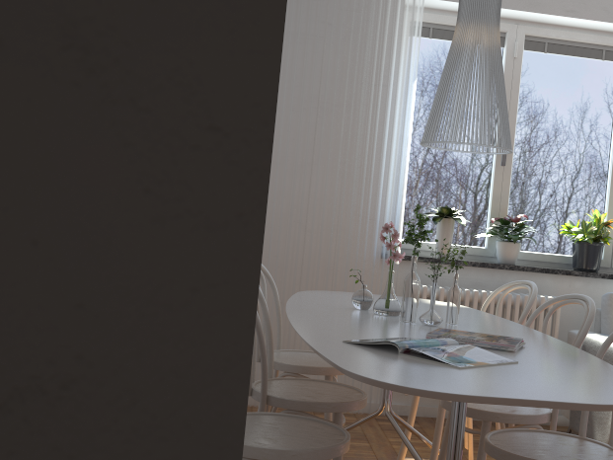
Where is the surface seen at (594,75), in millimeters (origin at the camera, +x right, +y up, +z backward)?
(1822, 978, -5411)

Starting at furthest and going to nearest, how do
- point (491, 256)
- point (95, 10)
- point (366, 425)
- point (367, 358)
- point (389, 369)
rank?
point (491, 256), point (366, 425), point (367, 358), point (389, 369), point (95, 10)

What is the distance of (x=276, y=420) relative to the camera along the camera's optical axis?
8.43ft

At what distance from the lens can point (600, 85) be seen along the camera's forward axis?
5.42 m

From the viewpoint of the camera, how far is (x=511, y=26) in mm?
5332

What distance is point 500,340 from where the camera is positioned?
2621 millimetres

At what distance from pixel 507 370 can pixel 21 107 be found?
6.55 feet

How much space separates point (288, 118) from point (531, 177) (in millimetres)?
1596

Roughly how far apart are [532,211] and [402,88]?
1189 mm

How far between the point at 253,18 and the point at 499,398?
1609 mm

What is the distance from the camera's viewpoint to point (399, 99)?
16.4 ft

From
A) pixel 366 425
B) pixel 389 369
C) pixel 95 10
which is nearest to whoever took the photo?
pixel 95 10

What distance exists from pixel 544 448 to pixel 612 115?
3.47m

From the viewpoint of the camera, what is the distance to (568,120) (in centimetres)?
541

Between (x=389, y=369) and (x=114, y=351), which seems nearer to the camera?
(x=114, y=351)

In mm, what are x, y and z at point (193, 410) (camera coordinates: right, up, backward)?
(-42, -67, -333)

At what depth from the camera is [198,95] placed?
330 millimetres

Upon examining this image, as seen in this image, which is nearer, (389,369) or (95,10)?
(95,10)

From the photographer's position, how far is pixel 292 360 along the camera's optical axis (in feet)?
11.9

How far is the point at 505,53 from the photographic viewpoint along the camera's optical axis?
17.5ft

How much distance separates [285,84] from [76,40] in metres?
4.69

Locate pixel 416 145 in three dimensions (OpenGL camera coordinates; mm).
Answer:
(675, 520, -5351)
